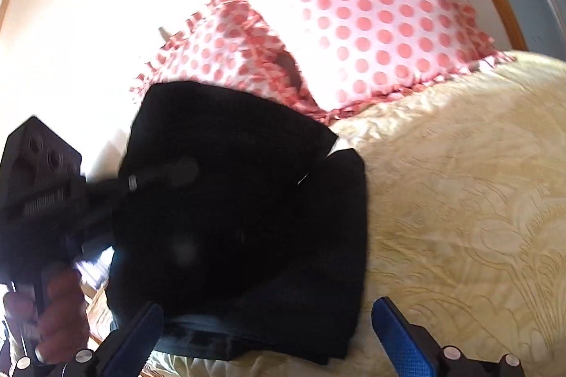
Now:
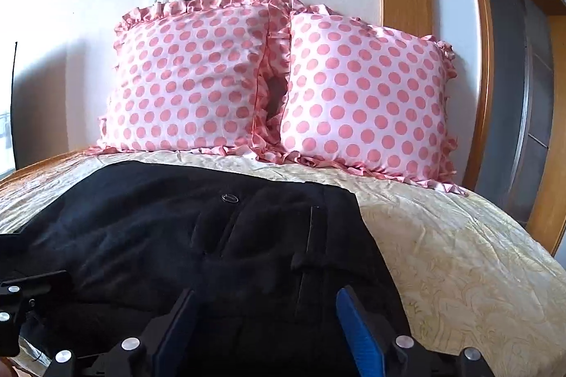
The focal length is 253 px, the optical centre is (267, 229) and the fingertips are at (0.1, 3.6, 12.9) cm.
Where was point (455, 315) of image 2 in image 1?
[492, 244]
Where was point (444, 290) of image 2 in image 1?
[483, 211]
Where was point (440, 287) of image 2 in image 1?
[478, 208]
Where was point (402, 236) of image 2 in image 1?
[434, 157]
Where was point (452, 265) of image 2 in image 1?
[497, 168]
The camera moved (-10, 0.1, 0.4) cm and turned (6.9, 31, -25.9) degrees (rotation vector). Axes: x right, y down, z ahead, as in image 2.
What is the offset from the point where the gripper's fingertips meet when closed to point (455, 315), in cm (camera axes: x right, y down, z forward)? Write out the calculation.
Same point in image 1: (492, 244)
Lens distortion: too large to triangulate
Depth by eye: about 14.4 cm
Right of the camera: about 14.2 cm
Down from the camera: about 6.4 cm
From the fingertips = (right, down, depth) - fingertips = (14.2, 6.4, 14.4) - (0.1, 3.6, 12.9) = (14.1, 2.8, 1.5) cm
Would closing now pinch that exact spot? no
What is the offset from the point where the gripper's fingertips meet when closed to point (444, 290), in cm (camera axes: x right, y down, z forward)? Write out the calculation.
Same point in image 1: (483, 211)
Lens distortion: large, but it mostly cancels out here
With the camera's turn undone = (483, 211) rotated by (-6.9, -31, 25.9) degrees = (298, 291)
Parallax in x = 298 - 444 = -146 px
Pixels from centre = 298 - 267 = 31 px
Depth = (focal length * move right - pixels from centre * move ahead) / parallax = (253 * (-10) - 31 * 0.4) / (-146) = (-2530 - 12.4) / (-146) = -2542.4 / (-146) = 17.4 cm
Right of the camera: about 15.1 cm
Down from the camera: about 5.2 cm
From the fingertips = (right, down, depth) - fingertips = (15.1, 5.2, 17.4) - (0.1, 3.6, 12.9) = (15.0, 1.6, 4.5) cm
Would closing now pinch that exact spot? no
